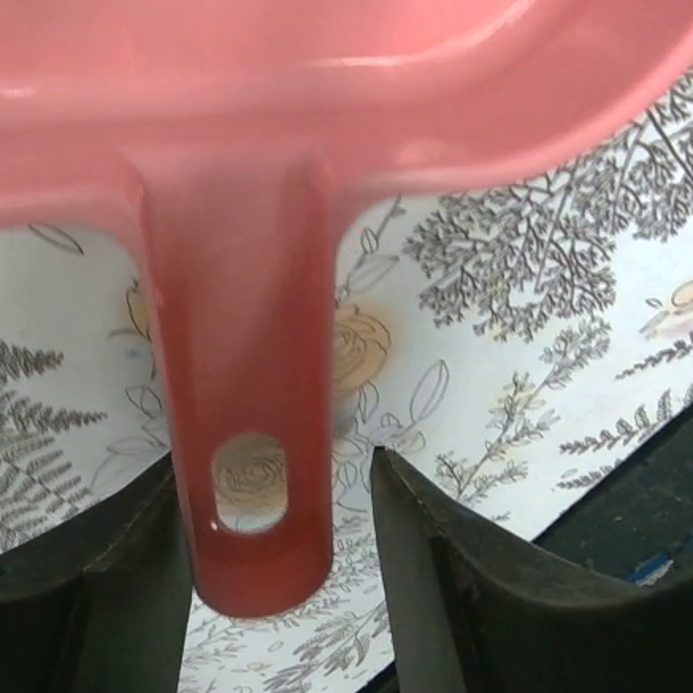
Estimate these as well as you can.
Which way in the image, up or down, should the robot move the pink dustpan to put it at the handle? Down.
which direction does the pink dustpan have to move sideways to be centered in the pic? Right.
